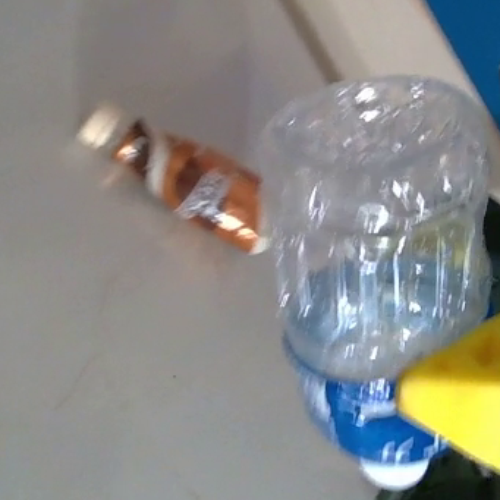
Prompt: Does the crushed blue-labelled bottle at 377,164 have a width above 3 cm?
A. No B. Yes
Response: B

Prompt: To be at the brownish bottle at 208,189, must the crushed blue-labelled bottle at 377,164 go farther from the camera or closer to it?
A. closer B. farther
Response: B

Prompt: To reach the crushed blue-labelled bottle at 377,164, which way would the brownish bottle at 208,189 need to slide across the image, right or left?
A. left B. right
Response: B

